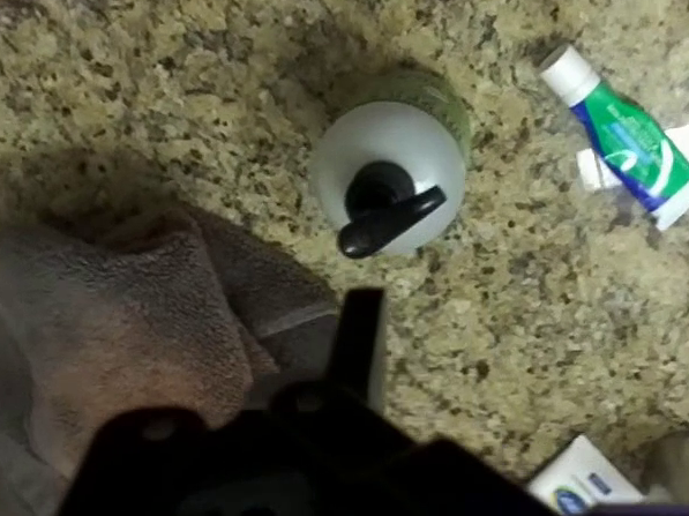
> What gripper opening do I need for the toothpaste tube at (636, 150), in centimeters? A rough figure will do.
3
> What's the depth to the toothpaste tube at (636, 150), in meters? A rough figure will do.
0.46
